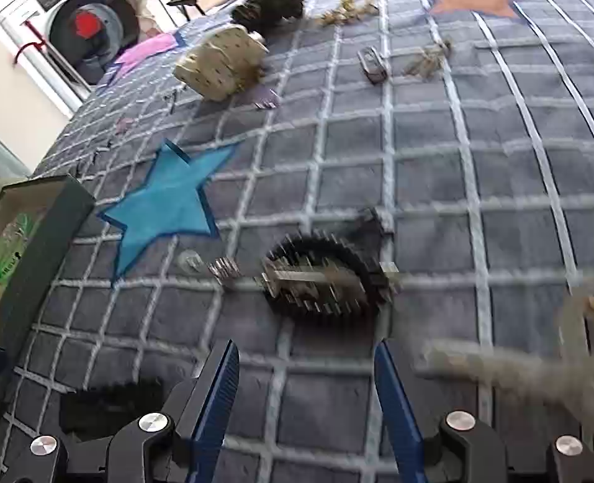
> The spot at pixel (248, 239) or the spot at pixel (467, 407): which one is nearer the camera?
The spot at pixel (467, 407)
> The spot at pixel (549, 262) is how far from the camera? Measure in cm.
14.0 cm
> Is the spot at pixel (247, 381) less than 40 cm from the camera? (Y/N)
Y
> Need depth of the spot at pixel (510, 17) from the camera. Measure in cm.
25.1 cm
> The spot at pixel (477, 351) is how far from the camera? Measure in cm.
13.3 cm
> Depth reading at the spot at pixel (486, 230)? Measure in cm.
16.1 cm
> Let me check the distance from the spot at pixel (247, 381) to the spot at pixel (248, 239). Measure in cm.
7.9 cm
> Estimate the real-world distance between the spot at pixel (467, 407) and the spot at pixel (549, 262). Measure in cm.
7.3 cm
